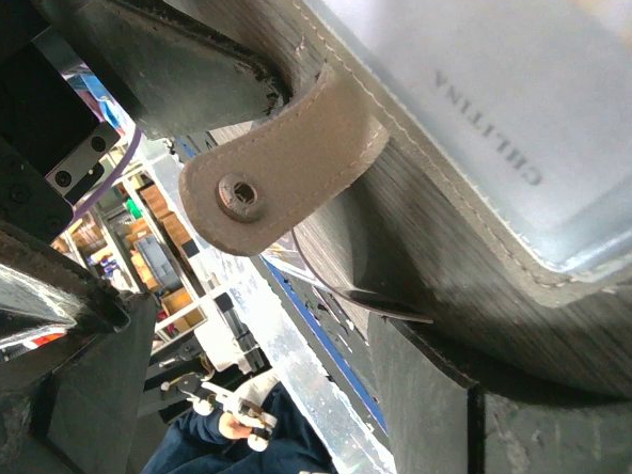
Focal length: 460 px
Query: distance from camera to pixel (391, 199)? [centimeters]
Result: ~10.9 centimetres
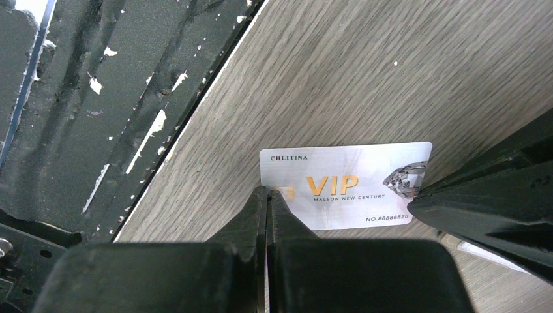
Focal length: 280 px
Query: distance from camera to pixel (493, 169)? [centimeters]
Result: ~11.1 centimetres
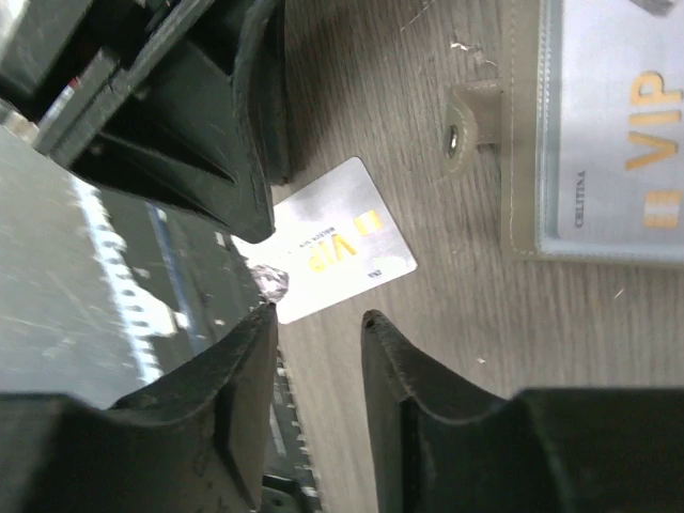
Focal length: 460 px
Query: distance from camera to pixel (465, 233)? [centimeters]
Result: ~18.1 centimetres
